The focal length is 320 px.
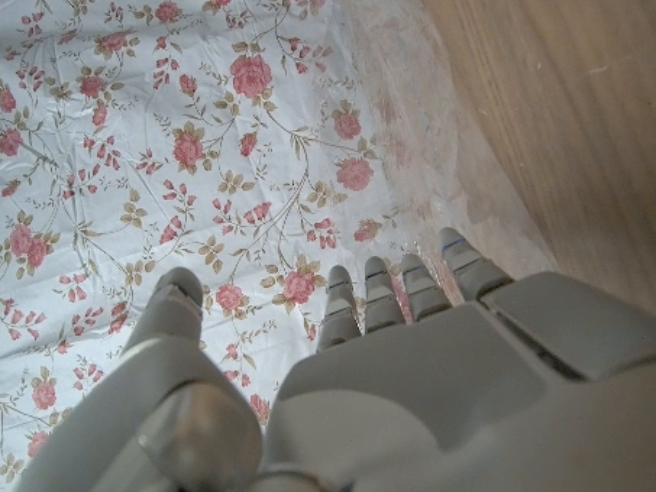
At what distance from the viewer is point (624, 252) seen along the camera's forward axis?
11.6cm

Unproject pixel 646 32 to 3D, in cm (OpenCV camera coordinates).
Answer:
(8.9, -5.5, 9.0)

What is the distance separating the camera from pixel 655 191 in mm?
98

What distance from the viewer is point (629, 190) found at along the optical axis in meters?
0.11

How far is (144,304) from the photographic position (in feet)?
2.04

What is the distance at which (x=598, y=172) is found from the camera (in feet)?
0.39

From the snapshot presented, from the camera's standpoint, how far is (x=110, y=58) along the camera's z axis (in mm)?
682

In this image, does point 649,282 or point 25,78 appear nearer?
point 649,282

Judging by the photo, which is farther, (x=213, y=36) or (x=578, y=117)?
(x=213, y=36)

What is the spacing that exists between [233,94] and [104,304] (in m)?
0.46

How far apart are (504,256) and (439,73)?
12.5 cm

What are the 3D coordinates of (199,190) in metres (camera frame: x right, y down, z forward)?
(-0.252, -0.100, 0.636)

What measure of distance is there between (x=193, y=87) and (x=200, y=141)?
0.10 metres

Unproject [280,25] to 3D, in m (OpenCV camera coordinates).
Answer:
(-0.095, -0.404, 0.650)

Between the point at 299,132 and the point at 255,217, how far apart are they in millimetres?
171

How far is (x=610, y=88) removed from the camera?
105 millimetres

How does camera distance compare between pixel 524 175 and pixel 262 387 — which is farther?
pixel 262 387

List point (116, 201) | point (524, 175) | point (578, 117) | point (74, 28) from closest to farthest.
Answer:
1. point (578, 117)
2. point (524, 175)
3. point (116, 201)
4. point (74, 28)

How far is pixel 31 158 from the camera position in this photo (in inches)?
27.00

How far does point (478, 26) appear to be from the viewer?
170mm

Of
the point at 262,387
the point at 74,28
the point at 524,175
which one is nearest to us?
the point at 524,175

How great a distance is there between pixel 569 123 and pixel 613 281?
5.9 cm

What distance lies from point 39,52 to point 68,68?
8.4 cm
